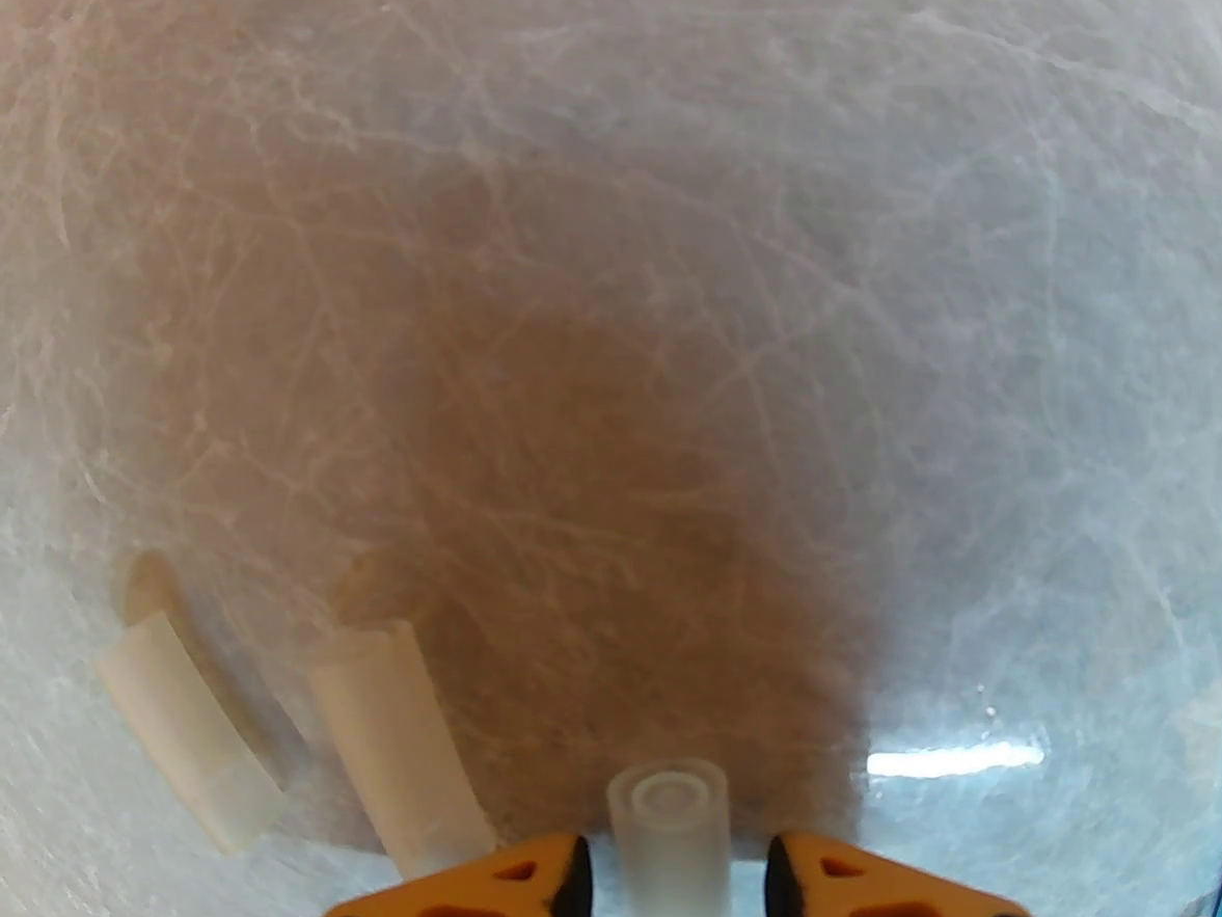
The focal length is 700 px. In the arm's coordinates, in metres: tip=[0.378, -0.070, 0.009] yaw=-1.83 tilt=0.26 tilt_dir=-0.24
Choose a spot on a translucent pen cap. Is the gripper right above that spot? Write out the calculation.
Translucent pen cap: at (668, 868)
Spot straight below the gripper: (623, 826)
Offset right in the image ≈ 0.005 m
Offset up in the image ≈ -0.001 m
Image right, in the arm's axes = (cos(yaw), sin(yaw)) = (cos(-1.83), sin(-1.83)) = (-0.256, -0.967)
Image up, in the arm's axes = (-sin(yaw), cos(yaw)) = (0.967, -0.256)
Move = offset right * image right + offset up * image up = 0.005 * (-0.256, -0.967) + (-0.001) * (0.967, -0.256) = (-0.002, -0.005) m
New position = tip + move = (0.378, -0.070) + (-0.002, -0.005) = (0.376, -0.075) m
Distance to move = sqrt((-0.002)^2 + (-0.005)^2) = 0.005 m
Lined up (within 0.02 m)? 0.005 < 0.02, so yes
